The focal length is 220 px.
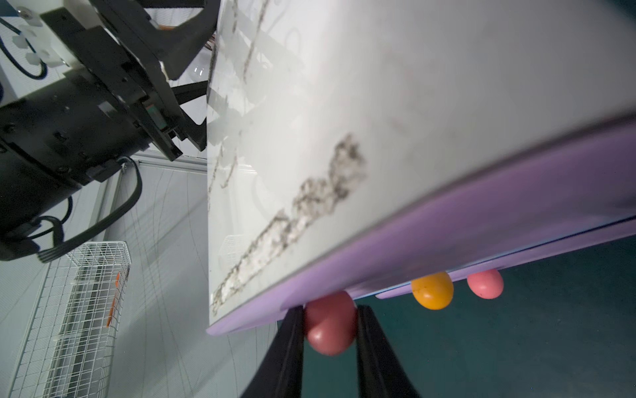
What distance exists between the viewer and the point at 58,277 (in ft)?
1.486

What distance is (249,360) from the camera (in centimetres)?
55.7

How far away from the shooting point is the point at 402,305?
0.915 ft

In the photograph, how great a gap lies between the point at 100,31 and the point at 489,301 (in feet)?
1.181

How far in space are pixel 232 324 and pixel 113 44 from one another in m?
0.180

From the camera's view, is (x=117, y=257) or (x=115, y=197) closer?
(x=117, y=257)

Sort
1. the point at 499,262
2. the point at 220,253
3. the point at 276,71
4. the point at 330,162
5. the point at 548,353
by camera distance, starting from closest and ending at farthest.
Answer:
the point at 330,162 < the point at 276,71 < the point at 220,253 < the point at 499,262 < the point at 548,353

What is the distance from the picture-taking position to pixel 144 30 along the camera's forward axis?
0.135 meters

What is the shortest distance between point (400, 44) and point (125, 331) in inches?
27.02

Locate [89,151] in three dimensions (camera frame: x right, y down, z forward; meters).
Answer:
(-0.164, -0.030, 0.158)

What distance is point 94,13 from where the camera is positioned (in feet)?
0.458

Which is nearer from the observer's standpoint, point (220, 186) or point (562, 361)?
point (220, 186)

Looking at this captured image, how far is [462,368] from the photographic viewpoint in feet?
0.720

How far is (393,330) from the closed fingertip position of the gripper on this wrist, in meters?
0.238

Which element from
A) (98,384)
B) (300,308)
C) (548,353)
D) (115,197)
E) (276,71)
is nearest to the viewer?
(276,71)

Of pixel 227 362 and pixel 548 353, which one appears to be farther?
pixel 227 362

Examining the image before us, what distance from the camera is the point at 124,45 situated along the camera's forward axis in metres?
0.139

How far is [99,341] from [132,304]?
0.076 metres

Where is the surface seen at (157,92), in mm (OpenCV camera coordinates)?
(-119, -72, 163)

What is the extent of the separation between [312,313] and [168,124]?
19.7 cm

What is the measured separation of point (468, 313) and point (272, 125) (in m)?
0.256

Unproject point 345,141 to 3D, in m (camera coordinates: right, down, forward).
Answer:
(0.005, -0.011, 0.045)

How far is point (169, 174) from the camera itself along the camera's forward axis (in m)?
0.674

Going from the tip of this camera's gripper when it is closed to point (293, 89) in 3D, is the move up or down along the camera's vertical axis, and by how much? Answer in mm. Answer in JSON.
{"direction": "up", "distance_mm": 77}

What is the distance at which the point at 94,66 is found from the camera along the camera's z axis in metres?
0.139

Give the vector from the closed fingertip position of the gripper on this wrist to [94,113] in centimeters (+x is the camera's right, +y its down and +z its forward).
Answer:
(-15.2, -10.3, 5.4)

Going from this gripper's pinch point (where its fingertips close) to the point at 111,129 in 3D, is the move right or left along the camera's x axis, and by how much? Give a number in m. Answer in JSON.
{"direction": "left", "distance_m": 0.151}
